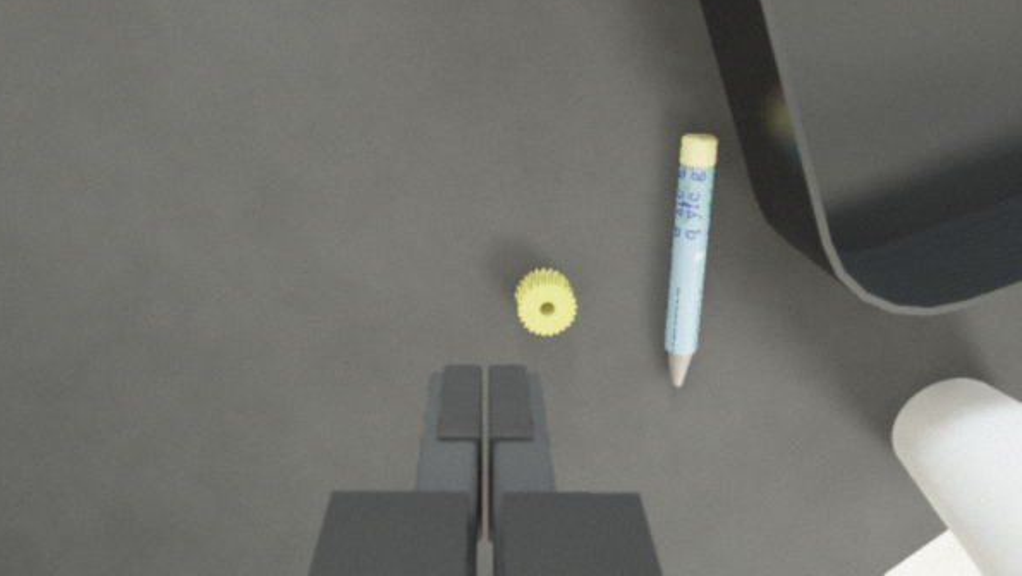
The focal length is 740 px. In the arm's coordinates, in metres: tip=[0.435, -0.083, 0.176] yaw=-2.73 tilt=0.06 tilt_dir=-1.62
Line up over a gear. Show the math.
Gear: at (541, 291)
Going straight down, the gripper lands at: (475, 221)
Offset right in the image ≈ 0.024 m
Offset up in the image ≈ -0.022 m
Image right, in the arm's axes = (cos(yaw), sin(yaw)) = (cos(-2.73), sin(-2.73)) = (-0.916, -0.400)
Image up, in the arm's axes = (-sin(yaw), cos(yaw)) = (0.400, -0.916)
Move = offset right × image right + offset up × image up = 0.024 × (-0.916, -0.400) + (-0.022) × (0.400, -0.916) = (-0.031, 0.011) m
Target = tip + move = (0.435, -0.083) + (-0.031, 0.011) = (0.404, -0.072) m
Length of the move = √((-0.031)² + 0.011²) = 0.033 m
Lined up before moving (within 0.02 m)? 0.033 ≥ 0.02, so no
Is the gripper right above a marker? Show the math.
Marker: at (689, 251)
Going straight down, the gripper lands at: (475, 221)
Offset right in the image ≈ 0.079 m
Offset up in the image ≈ -0.009 m
Image right, in the arm's axes = (cos(yaw), sin(yaw)) = (cos(-2.73), sin(-2.73)) = (-0.916, -0.400)
Image up, in the arm's axes = (-sin(yaw), cos(yaw)) = (0.400, -0.916)
Move = offset right × image right + offset up × image up = 0.079 × (-0.916, -0.400) + (-0.009) × (0.400, -0.916) = (-0.076, -0.023) m
Target = tip + move = (0.435, -0.083) + (-0.076, -0.023) = (0.359, -0.106) m
Length of the move = √((-0.076)² + (-0.023)²) = 0.079 m
Lined up (within 0.02 m)? 0.079 ≥ 0.02, so no
